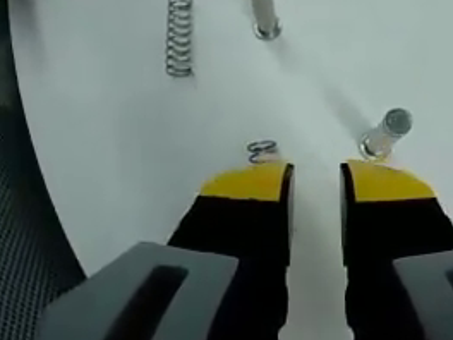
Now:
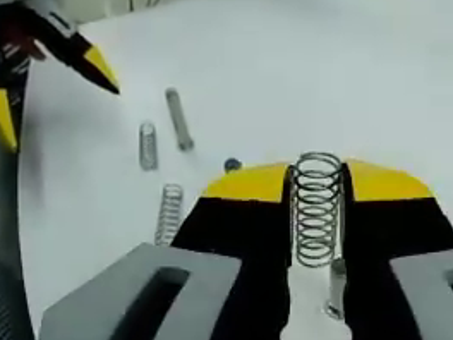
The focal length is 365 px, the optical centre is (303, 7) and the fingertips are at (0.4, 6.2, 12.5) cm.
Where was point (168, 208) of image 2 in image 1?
[176, 22]
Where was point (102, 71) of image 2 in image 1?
out of view
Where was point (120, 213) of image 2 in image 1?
[124, 36]
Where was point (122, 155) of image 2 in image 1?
out of view
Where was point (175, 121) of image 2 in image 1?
out of view
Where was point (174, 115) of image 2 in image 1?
out of view
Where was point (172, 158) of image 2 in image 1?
out of view
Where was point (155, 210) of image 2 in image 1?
[161, 26]
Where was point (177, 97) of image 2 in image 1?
out of view
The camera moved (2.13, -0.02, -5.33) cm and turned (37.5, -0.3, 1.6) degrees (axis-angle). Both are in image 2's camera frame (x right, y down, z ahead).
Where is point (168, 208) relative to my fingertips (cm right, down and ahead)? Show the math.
Same point in image 1: (176, 22)
Lens distortion: too large to triangulate
Depth: about 23.1 cm
Right of the camera: about -10.2 cm
Down from the camera: about 15.2 cm
From the fingertips = (right, down, depth) - fingertips = (-10.2, 15.2, 23.1) - (0.4, 6.2, 12.5) = (-10.6, 9.0, 10.6) cm
Between the fingers? no
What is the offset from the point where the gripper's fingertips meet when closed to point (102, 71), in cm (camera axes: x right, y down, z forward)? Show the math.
Same point in image 1: out of view, so can't triangulate
Depth: about 29.7 cm
Right of the camera: about -18.6 cm
Down from the camera: about 5.9 cm
From the fingertips = (right, down, depth) - fingertips = (-18.6, 5.9, 29.7) - (0.4, 6.2, 12.5) = (-19.0, -0.3, 17.2) cm
Between the fingers? no
